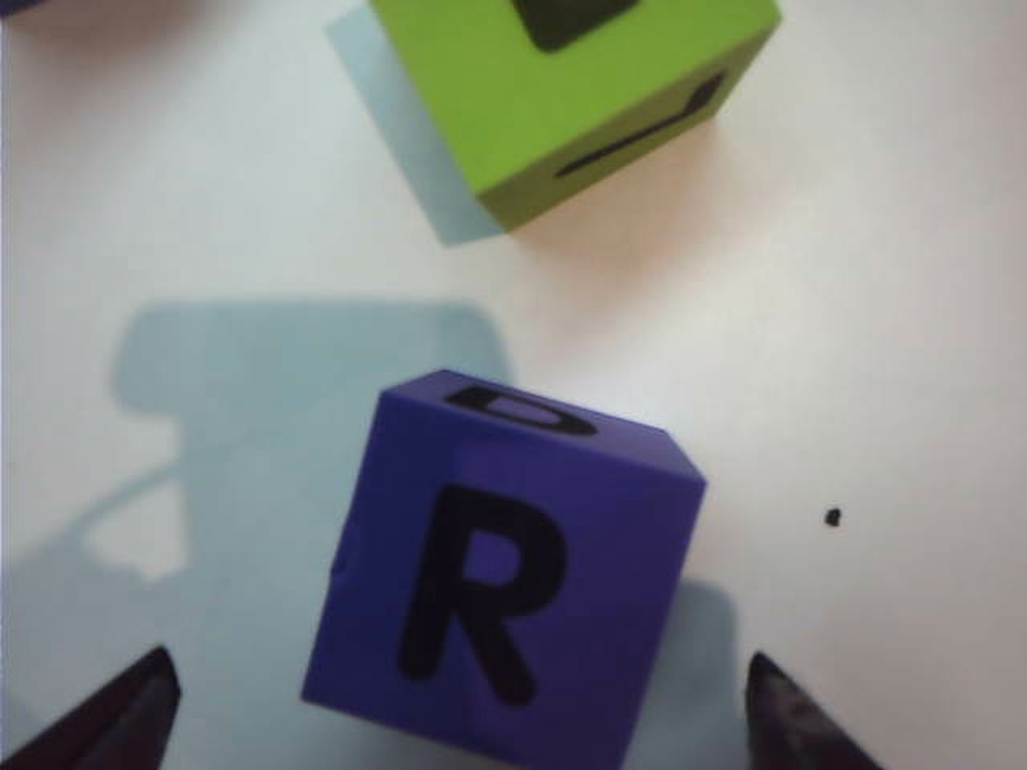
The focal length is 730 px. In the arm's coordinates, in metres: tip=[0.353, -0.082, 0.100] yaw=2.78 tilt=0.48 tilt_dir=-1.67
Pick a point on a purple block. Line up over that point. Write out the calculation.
Purple block: at (506, 568)
Spot straight below the gripper: (485, 622)
Offset right in the image ≈ 0.003 m
Offset up in the image ≈ 0.009 m
Image right, in the arm's axes = (cos(yaw), sin(yaw)) = (cos(2.78), sin(2.78)) = (-0.935, 0.354)
Image up, in the arm's axes = (-sin(yaw), cos(yaw)) = (-0.354, -0.935)
Move = offset right * image right + offset up * image up = 0.003 * (-0.935, 0.354) + 0.009 * (-0.354, -0.935) = (-0.006, -0.007) m
Goal = tip + move = (0.353, -0.082) + (-0.006, -0.007) = (0.347, -0.089) m
Distance to move = sqrt((-0.006)^2 + (-0.007)^2) = 0.009 m
Already lined up (within 0.02 m)? 0.009 < 0.02, so yes
